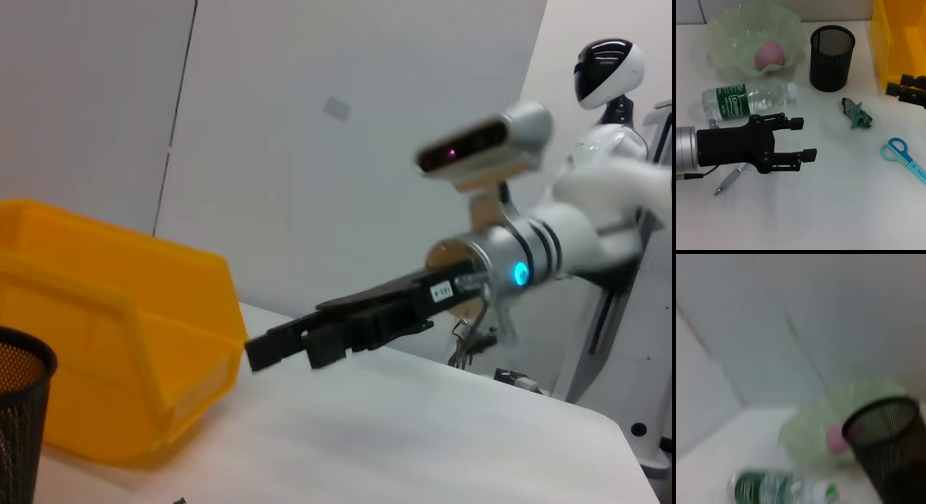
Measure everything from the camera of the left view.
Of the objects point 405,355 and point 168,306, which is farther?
point 405,355

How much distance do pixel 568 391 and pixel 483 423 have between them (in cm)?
162.7

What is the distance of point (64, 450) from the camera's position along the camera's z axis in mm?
413

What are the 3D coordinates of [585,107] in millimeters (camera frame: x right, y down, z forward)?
(775, -446, 1950)

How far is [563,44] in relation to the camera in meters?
2.305

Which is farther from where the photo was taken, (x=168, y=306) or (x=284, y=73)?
(x=284, y=73)

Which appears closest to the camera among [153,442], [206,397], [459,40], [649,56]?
[153,442]

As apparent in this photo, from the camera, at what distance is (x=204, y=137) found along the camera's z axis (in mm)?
802

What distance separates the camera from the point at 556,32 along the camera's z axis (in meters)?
2.303

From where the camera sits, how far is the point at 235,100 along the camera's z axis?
2.582 feet

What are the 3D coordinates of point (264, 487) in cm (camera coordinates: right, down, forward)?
(-4.3, 15.5, 42.9)

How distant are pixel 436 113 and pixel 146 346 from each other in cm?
48.7

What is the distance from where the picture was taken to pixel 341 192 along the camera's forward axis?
783 mm

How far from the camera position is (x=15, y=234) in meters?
0.522

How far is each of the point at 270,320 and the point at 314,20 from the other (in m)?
0.358

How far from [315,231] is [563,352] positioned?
1.867 meters

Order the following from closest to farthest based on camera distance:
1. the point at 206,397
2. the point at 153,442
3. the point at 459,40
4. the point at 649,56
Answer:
the point at 153,442 < the point at 206,397 < the point at 459,40 < the point at 649,56

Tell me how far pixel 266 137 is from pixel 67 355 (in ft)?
1.487

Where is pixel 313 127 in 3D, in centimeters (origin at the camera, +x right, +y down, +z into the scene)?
(-1.9, -15.5, 77.5)

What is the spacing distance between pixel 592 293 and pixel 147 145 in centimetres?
169.6

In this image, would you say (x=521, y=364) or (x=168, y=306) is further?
(x=521, y=364)

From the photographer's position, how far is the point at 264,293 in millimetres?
824

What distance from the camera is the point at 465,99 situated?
73.8cm
